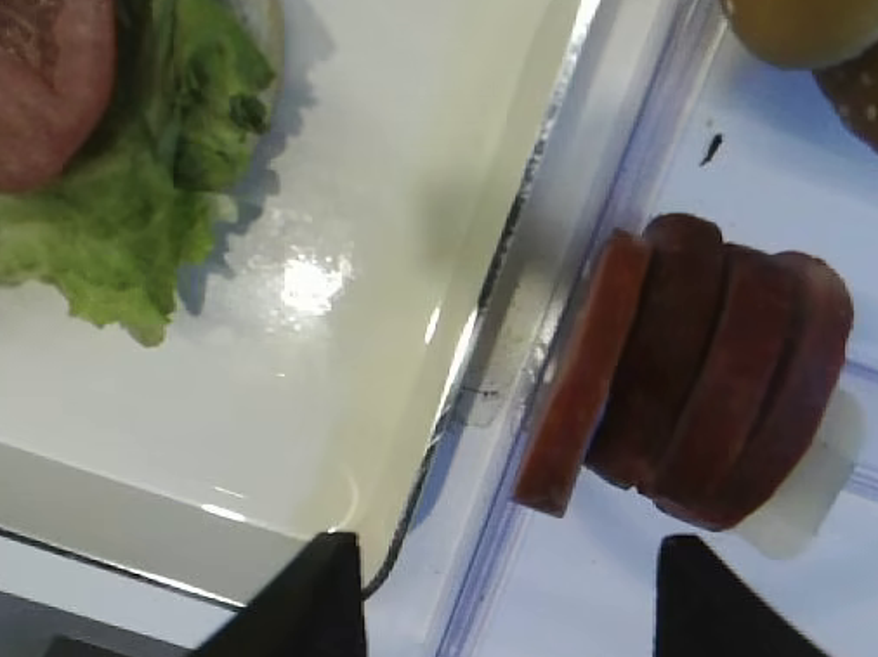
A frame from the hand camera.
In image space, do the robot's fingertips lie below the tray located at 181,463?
yes
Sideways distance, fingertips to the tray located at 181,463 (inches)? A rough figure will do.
4in to the left
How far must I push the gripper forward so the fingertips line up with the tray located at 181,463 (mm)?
about 110mm
